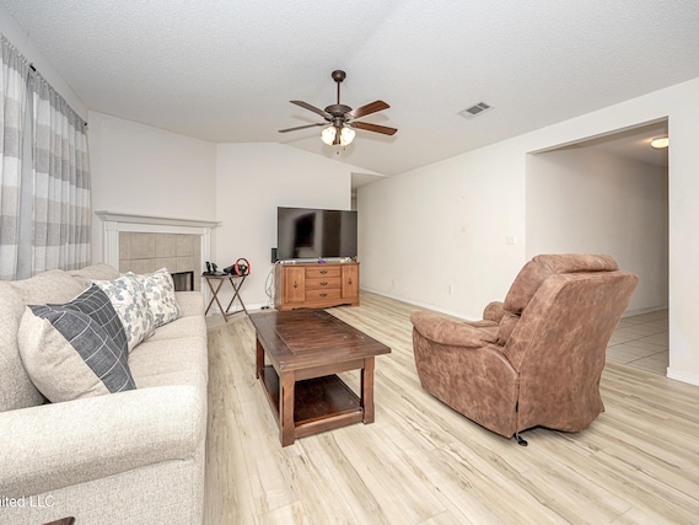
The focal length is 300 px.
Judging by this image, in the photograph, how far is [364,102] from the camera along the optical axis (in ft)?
10.9

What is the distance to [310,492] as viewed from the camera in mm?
1332

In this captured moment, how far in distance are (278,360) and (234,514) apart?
628 mm

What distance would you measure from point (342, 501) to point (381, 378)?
121 cm

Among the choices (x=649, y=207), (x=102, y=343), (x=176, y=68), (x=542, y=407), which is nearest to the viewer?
(x=102, y=343)

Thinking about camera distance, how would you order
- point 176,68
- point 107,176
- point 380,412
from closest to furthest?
1. point 380,412
2. point 176,68
3. point 107,176

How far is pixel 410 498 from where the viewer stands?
1.31 meters

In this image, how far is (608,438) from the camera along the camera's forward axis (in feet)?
5.73

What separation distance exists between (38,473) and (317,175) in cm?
507

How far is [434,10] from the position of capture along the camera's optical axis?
2.05m

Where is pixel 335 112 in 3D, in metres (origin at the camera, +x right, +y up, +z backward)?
(-0.12, 1.26, -2.55)

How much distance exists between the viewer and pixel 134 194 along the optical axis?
3.64 m

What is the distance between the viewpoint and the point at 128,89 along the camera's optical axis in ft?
9.36

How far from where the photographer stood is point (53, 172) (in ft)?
7.52

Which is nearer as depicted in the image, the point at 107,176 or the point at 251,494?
the point at 251,494

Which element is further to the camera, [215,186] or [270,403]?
[215,186]

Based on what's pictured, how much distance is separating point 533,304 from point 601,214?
409cm

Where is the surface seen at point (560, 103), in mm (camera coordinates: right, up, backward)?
(2035, 1532, -2999)

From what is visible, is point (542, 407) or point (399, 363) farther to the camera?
point (399, 363)

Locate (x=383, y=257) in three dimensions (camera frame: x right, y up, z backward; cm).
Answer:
(71, 10, -638)

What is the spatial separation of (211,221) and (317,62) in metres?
2.73

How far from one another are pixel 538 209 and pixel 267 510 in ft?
13.3

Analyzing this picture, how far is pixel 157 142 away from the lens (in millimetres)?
3863
